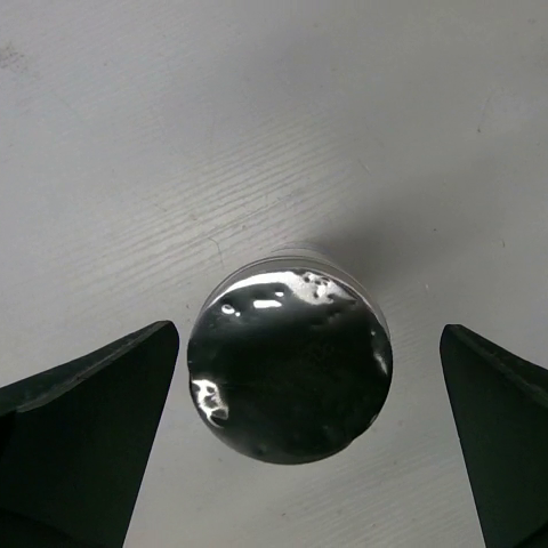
Right now, the silver-lidded jar is 3 cm from the gripper tips.
